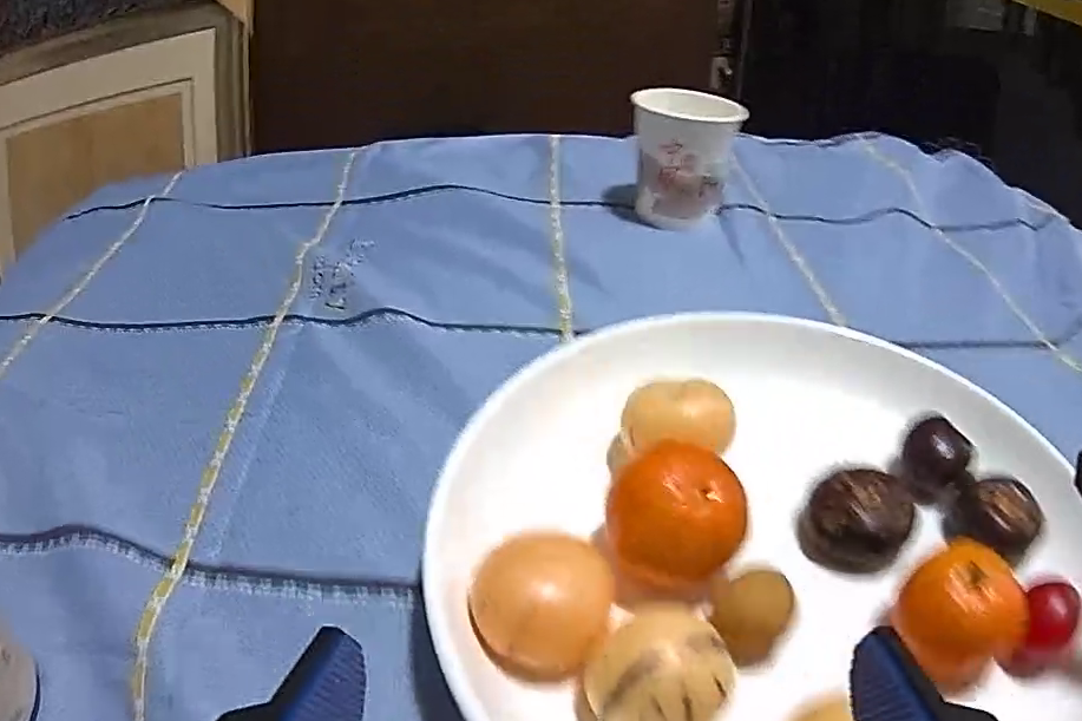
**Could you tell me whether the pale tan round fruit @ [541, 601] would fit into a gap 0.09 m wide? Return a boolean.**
True

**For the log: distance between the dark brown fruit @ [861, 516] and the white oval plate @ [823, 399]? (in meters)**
About 0.083 m apart.

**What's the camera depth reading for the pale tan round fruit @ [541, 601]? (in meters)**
About 0.196 m.

